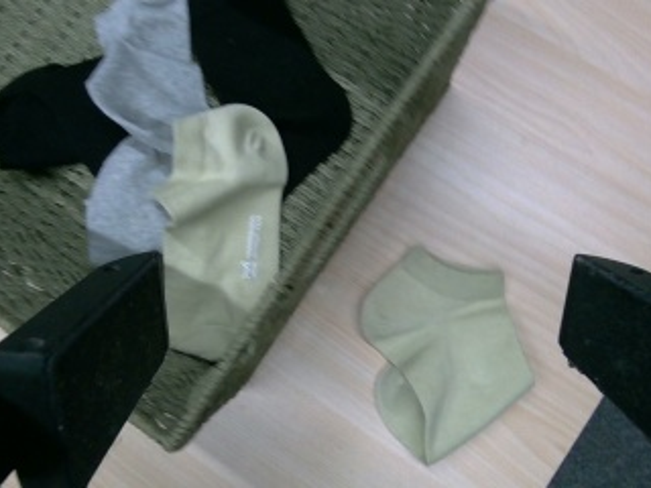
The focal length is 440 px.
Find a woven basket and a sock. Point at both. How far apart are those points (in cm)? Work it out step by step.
Woven basket: pixel (389, 43), depth ≈ 30.0 cm
Sock: pixel (438, 326), depth ≈ 28.8 cm
Difference in the image plane ≈ 19.3 cm
Depth difference = 30.0 − 28.8 = 1.2 cm
Total distance = √(difference in the image plane² + depth difference²) = √(19.3² + 1.2²) = 19.3 cm
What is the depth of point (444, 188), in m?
0.298
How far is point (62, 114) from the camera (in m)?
0.303
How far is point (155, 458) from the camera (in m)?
0.304
